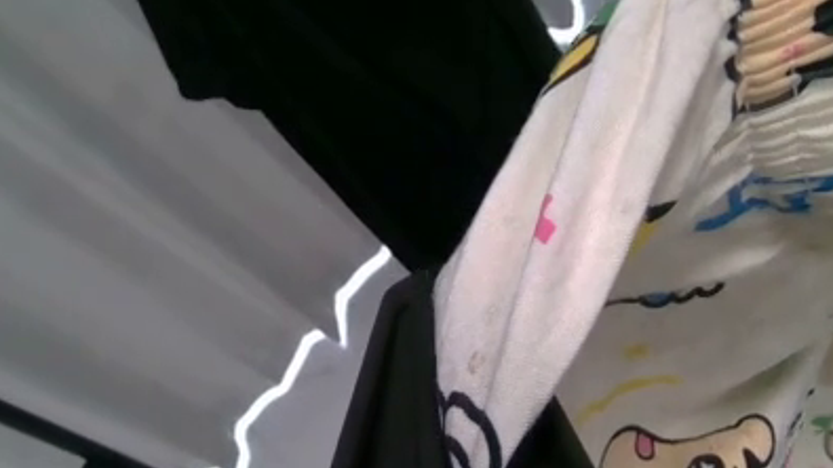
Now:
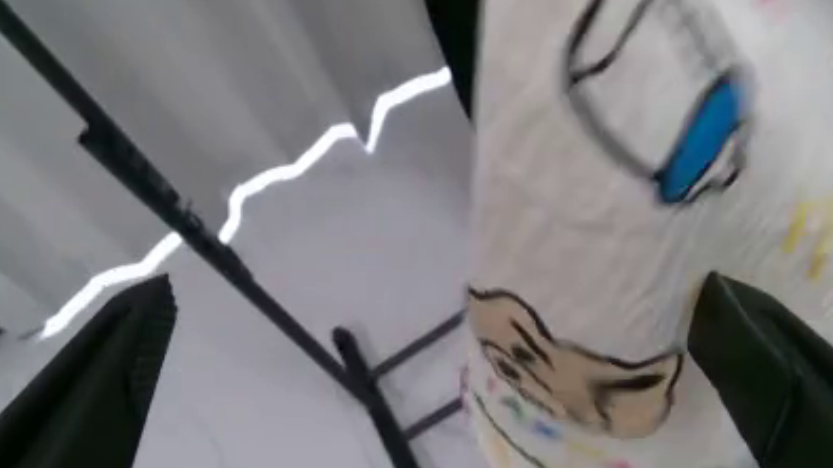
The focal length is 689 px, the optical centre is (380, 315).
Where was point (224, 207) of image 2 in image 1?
[232, 445]
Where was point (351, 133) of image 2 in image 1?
[321, 337]
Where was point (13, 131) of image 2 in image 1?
[21, 453]
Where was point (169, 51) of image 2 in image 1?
[138, 331]
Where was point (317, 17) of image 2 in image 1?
[256, 254]
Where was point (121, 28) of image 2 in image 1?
[90, 329]
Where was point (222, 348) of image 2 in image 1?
out of view
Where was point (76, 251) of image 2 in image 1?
out of view
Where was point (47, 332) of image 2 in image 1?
out of view
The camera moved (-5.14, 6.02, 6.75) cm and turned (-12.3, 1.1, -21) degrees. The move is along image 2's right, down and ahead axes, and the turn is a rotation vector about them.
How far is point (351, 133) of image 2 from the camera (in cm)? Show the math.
In image 1: (321, 337)
Lens distortion: small
Without the rotation = (321, 337) rotated by (12.3, -1.1, 21) degrees = (330, 165)
Shift in y = 165 - 133 = 32 px
Pixels from centre = 165 - 315 = -150 px
Depth = (focal length * move down - pixels from centre * move ahead) / shift = (689 * 6.02 - (-150) * 6.75) / 32 = (4147.78 - (-1012.5)) / 32 = 5160.28 / 32 = 161.3 cm
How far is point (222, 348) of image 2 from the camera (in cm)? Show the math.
In image 1: out of view, so can't triangulate
Depth ≈ 147.4 cm
